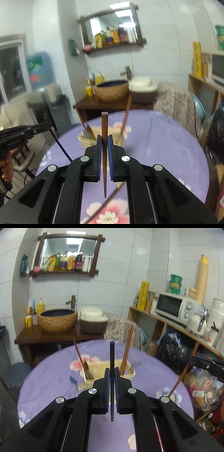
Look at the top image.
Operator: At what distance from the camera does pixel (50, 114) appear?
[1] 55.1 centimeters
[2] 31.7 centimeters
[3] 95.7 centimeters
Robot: 3
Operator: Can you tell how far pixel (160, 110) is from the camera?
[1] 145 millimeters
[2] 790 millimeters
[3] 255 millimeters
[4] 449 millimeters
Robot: 2
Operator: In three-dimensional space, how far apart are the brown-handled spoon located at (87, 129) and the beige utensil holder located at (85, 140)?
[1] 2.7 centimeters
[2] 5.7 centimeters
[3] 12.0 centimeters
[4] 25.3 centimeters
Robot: 2
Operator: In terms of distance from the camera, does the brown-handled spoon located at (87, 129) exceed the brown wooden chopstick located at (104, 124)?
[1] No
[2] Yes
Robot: 2
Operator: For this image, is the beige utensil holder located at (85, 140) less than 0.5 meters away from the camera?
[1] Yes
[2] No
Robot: 1
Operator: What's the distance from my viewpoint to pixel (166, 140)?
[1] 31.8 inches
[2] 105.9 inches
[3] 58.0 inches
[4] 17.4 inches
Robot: 4
